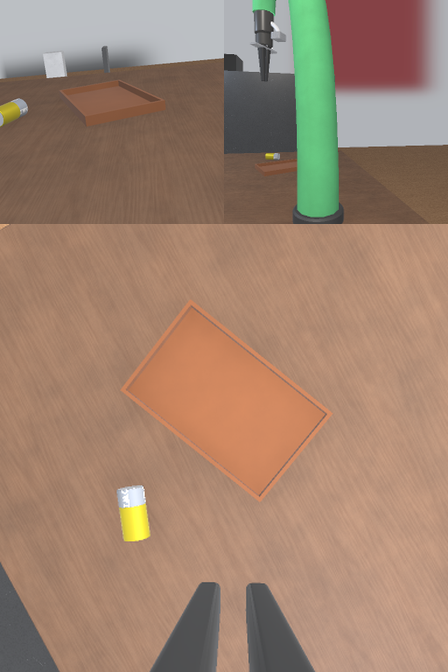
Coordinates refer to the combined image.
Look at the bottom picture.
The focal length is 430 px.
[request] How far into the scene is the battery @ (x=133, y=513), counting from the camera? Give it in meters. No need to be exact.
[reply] 0.41 meters.
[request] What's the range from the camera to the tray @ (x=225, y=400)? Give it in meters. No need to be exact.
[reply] 0.42 meters.
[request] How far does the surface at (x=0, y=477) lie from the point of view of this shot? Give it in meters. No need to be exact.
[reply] 0.43 meters.
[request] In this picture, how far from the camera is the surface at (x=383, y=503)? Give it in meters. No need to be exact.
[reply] 0.42 meters.
